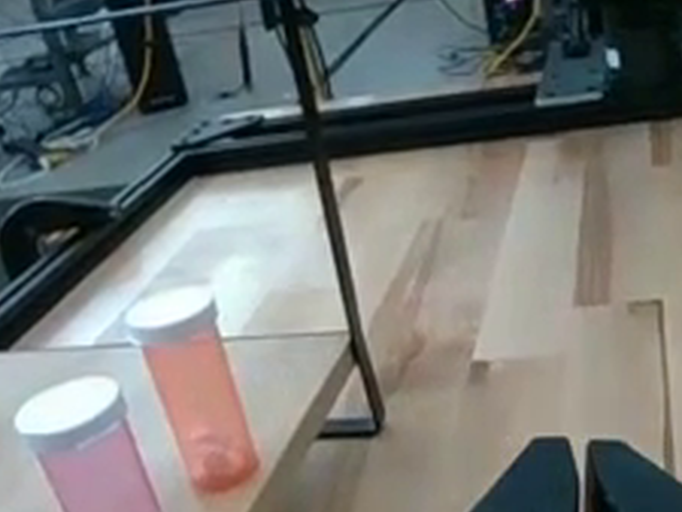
[request] How far from the camera would you say the spot at pixel x=404, y=449 is? [centimetres]
[reply] 45.1 centimetres
[request] Is distance camera to the spot at pixel x=401, y=486 smaller than 20 centimetres? (yes/no)
[reply] No
[request] Compare the depth of the spot at pixel x=374, y=495 and the spot at pixel x=265, y=474; which is closer to the camera?
[reply] The spot at pixel x=265, y=474
[request] What's the depth of the spot at pixel x=4, y=383 in this frame? [centimetres]
[reply] 44.1 centimetres
[request] What's the distance from my viewpoint to the spot at pixel x=653, y=371? [centimetres]
[reply] 45.2 centimetres
[request] What's the as-the-crow-flies distance from the spot at pixel x=4, y=383 to the spot at pixel x=374, y=495? [centimetres]
[reply] 16.5 centimetres
[request] How far into the scene is the spot at pixel x=513, y=277, counting from the camera? [centimetres]
[reply] 56.7 centimetres
[request] Kindly provide the distance between the spot at pixel x=513, y=277 and the spot at pixel x=404, y=449. [centimetres]
[reply] 15.7 centimetres
